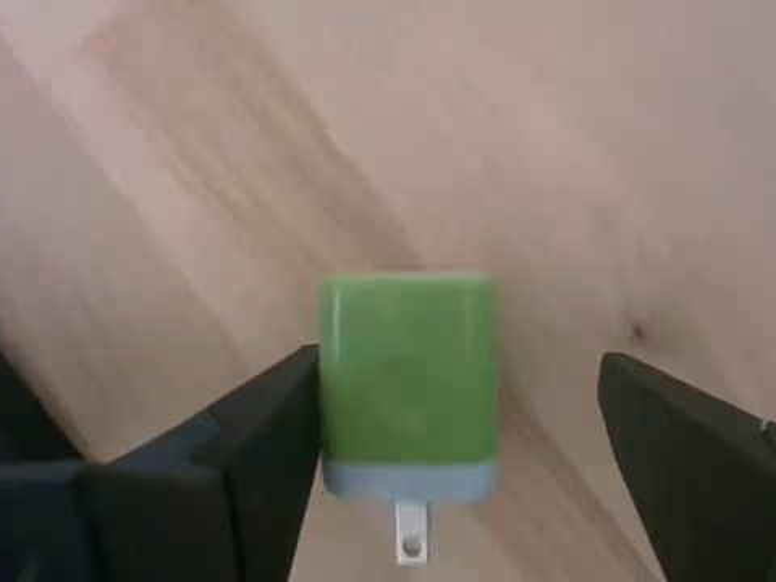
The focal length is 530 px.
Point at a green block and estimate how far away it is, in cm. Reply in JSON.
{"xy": [406, 372], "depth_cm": 8.4}
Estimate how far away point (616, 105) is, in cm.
10.9
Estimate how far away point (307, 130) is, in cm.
11.3
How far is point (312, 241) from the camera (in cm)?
11.4
